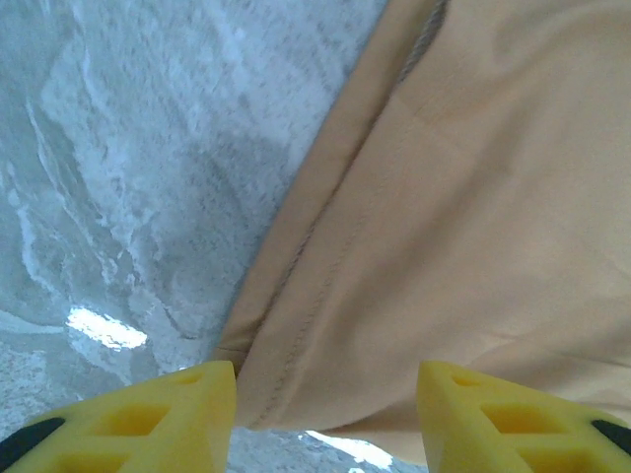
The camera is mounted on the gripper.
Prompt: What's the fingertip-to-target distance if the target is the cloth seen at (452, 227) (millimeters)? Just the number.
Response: 71

